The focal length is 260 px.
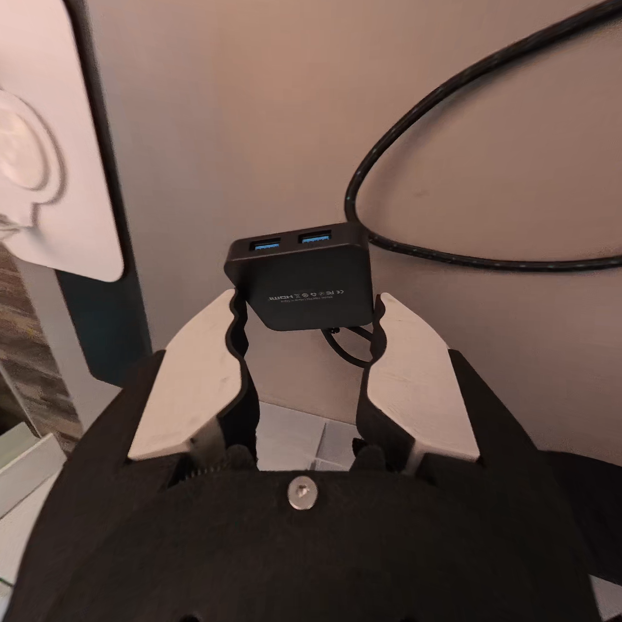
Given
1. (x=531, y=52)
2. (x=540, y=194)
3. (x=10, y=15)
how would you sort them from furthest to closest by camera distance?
(x=10, y=15), (x=540, y=194), (x=531, y=52)

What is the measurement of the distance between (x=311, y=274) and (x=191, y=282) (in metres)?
0.181

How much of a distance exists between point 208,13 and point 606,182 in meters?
0.253

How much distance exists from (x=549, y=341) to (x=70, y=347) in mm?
524

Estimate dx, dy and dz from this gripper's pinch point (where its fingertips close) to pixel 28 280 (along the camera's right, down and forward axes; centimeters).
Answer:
(-34.2, -2.8, 17.2)

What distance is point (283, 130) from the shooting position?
0.176 meters

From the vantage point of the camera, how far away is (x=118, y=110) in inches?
7.89

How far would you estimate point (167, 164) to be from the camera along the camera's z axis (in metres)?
0.208

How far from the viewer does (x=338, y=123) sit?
0.547ft

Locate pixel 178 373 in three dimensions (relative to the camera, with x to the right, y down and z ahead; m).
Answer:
(-0.041, 0.019, 0.081)

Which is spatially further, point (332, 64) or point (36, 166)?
point (36, 166)

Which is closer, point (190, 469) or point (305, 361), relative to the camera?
point (190, 469)

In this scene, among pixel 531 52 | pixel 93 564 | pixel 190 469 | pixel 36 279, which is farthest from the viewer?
pixel 36 279

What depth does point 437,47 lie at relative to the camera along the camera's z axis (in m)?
0.140

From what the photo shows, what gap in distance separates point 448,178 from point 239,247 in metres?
0.139

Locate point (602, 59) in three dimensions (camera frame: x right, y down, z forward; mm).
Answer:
(141, -122, 127)

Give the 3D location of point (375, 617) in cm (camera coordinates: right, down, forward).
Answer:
(0.9, 4.3, 3.7)

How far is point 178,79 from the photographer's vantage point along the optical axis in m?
0.180

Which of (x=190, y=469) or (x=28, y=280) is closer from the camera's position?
(x=190, y=469)

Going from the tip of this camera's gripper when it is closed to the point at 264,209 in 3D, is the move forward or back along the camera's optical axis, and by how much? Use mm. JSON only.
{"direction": "forward", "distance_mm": 59}

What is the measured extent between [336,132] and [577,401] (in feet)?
0.869

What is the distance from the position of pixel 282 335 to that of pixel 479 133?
202 millimetres

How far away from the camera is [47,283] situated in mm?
309

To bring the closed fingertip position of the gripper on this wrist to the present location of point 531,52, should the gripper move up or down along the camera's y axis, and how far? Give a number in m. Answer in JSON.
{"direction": "up", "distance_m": 0.121}

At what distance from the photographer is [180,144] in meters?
0.198

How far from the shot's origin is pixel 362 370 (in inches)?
9.48

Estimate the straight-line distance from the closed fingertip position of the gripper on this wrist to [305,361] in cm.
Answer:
12.6
